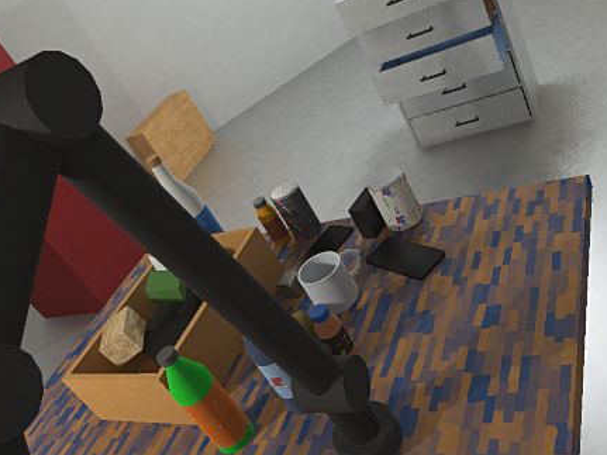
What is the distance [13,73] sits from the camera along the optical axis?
0.464m

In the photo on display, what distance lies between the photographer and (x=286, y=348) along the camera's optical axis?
69.8 cm

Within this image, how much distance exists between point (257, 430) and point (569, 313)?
499 mm

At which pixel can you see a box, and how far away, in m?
(366, 216), 1.214 m

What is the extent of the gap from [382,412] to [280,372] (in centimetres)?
16.0

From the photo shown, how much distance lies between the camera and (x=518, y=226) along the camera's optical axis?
3.484ft

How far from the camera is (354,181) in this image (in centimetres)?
294.2

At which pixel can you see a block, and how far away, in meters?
[165,288], 1.209 meters

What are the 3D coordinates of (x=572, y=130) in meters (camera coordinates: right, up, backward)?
(1.049, 0.379, -2.414)

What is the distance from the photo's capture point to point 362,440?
81.3cm

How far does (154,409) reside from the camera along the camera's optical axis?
1081 mm

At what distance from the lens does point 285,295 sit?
47.88 inches

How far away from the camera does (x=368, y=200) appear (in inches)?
47.93

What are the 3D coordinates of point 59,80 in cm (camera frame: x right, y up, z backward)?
(-18.6, 11.2, -47.7)

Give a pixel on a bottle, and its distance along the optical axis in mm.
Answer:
(206,402), 914 mm

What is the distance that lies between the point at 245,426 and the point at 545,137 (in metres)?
1.946

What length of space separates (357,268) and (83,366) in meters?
0.543
